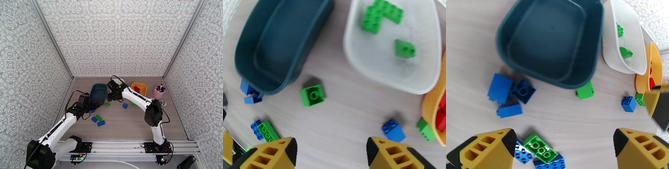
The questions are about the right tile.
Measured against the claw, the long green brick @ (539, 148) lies left.
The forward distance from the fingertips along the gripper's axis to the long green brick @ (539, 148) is 2.0 in.
